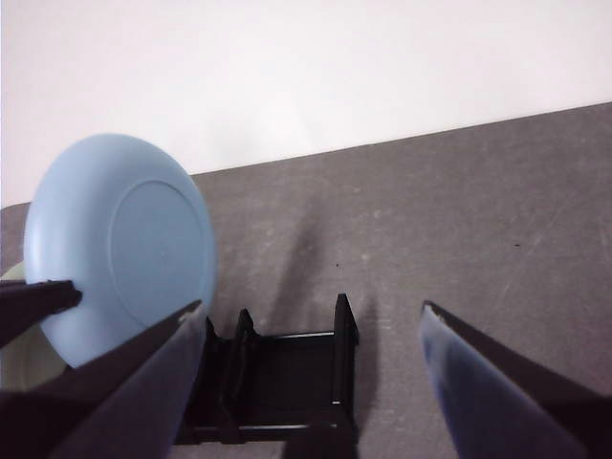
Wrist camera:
Prompt: How far is the rack located at x=287, y=367 in front of your fingers, counting only the direction they point?
1) 40.2 cm 2) 27.8 cm 3) 13.3 cm 4) 19.2 cm
Response: 2)

Prompt: From the wrist camera, does the blue plate located at x=120, y=240 show up left or right of the gripper?
1) right 2) left
Response: 2)

Prompt: To line the hand up with the rack located at x=287, y=367, how far left or right, and how far up or down?
1) 2.9 cm left and 24.7 cm up 2) 2.9 cm left and 24.7 cm down 3) 2.9 cm right and 24.7 cm up 4) 2.9 cm right and 24.7 cm down
Response: 2)

